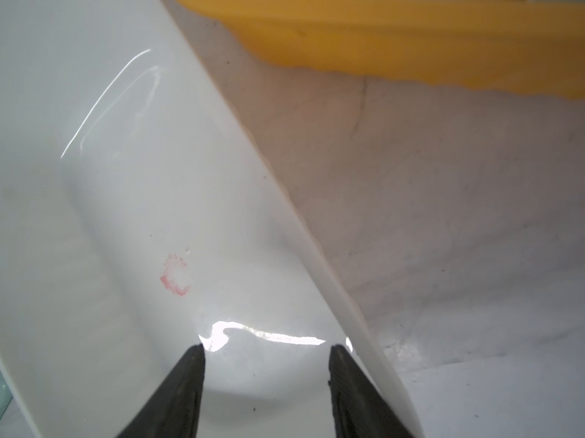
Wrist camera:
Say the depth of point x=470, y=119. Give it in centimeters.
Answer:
11 cm
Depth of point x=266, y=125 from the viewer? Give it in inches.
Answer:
5 in
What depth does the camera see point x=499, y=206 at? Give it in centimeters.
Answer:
12 cm
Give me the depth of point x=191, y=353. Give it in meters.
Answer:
0.08 m
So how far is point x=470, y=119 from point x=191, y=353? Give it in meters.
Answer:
0.14 m
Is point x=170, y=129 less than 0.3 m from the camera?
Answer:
yes
